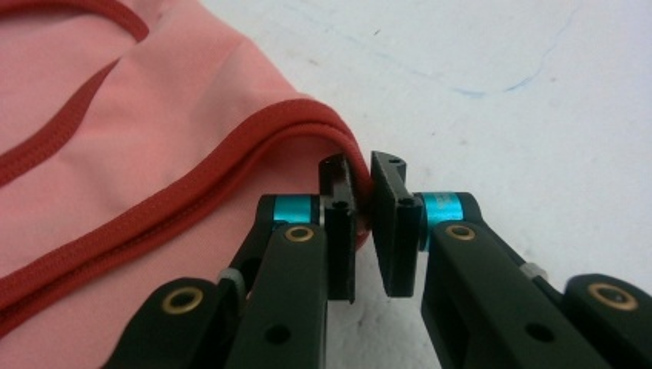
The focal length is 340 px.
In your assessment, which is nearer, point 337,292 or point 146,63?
point 337,292

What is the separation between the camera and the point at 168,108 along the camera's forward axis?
133 millimetres

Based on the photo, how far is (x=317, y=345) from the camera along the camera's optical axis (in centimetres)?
4.7

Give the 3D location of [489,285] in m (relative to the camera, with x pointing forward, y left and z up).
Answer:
(0.057, -0.028, -0.017)

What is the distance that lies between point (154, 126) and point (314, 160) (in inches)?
2.68

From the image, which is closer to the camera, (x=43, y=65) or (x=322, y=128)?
(x=322, y=128)

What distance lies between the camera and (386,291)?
9.3cm

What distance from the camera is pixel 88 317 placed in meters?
0.102

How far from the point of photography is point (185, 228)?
0.107 meters

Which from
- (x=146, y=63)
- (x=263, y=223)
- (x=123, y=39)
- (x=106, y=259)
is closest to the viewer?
(x=263, y=223)

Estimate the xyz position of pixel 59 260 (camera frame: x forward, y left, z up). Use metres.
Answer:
(0.102, 0.082, -0.024)

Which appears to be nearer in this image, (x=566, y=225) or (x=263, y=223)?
(x=263, y=223)

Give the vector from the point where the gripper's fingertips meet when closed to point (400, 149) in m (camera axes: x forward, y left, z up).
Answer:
(0.024, -0.022, 0.020)

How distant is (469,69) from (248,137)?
11.9 cm

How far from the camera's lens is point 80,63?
0.159m

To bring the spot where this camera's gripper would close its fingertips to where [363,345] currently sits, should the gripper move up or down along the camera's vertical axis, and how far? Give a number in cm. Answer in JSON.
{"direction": "down", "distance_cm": 4.2}

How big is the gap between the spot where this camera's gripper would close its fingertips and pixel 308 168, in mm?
19

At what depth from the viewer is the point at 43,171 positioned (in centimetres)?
12.6

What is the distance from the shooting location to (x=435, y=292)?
0.236 feet

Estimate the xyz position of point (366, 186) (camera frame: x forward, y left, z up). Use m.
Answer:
(0.099, -0.012, -0.001)

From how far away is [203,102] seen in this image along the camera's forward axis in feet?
0.407

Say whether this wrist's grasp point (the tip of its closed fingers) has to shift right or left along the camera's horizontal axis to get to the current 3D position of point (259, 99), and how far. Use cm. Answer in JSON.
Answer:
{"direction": "left", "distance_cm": 3.0}

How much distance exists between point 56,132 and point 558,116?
20.9cm

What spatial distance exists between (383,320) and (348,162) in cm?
5.1

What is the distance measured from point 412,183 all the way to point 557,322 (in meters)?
0.082

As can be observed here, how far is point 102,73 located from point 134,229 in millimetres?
75

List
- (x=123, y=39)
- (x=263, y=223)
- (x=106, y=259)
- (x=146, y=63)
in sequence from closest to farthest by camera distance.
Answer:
(x=263, y=223), (x=106, y=259), (x=146, y=63), (x=123, y=39)
